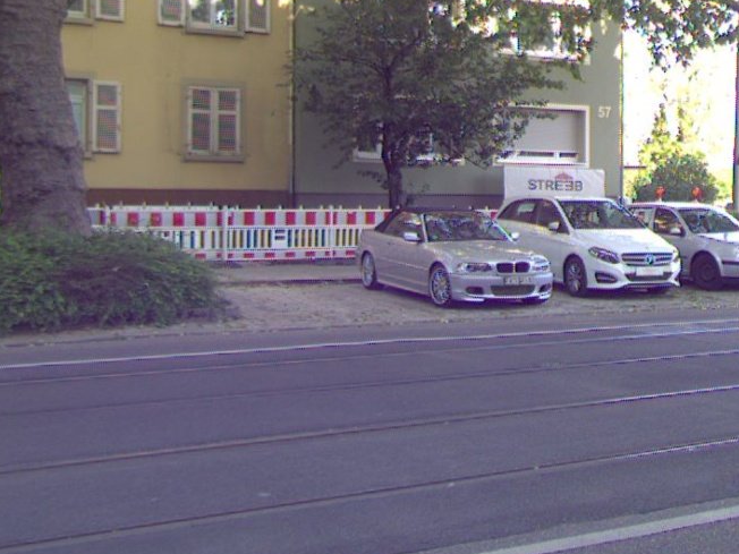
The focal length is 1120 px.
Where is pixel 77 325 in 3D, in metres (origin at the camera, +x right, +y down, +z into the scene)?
(-3.23, 0.50, 13.58)

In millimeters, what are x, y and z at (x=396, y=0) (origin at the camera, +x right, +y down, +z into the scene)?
(621, -5998, 25126)

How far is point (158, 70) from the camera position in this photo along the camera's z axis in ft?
89.7

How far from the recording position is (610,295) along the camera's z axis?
16698 millimetres

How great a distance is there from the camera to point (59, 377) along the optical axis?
29.9 ft

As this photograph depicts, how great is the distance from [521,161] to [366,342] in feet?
64.8

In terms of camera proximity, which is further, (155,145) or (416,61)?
(155,145)

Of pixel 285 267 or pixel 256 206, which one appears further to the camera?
pixel 256 206

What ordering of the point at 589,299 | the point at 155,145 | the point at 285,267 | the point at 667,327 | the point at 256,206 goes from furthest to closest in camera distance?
1. the point at 155,145
2. the point at 256,206
3. the point at 285,267
4. the point at 589,299
5. the point at 667,327

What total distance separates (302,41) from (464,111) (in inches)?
165

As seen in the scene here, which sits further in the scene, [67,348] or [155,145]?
[155,145]

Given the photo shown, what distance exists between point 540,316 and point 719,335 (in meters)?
3.07

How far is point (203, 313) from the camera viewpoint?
47.2 feet

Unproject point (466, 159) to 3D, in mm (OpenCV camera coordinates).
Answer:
(2663, -3060, 30144)

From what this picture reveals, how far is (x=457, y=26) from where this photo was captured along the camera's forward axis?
2744 centimetres

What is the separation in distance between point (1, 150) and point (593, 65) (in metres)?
20.3

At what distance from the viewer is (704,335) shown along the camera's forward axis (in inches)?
425

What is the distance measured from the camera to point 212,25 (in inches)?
1091

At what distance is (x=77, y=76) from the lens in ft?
88.1

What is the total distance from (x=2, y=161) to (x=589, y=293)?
8.19 metres

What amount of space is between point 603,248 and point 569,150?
15.4 metres

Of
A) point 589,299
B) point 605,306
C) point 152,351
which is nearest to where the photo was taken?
point 152,351

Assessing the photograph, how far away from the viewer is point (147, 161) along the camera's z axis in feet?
90.1
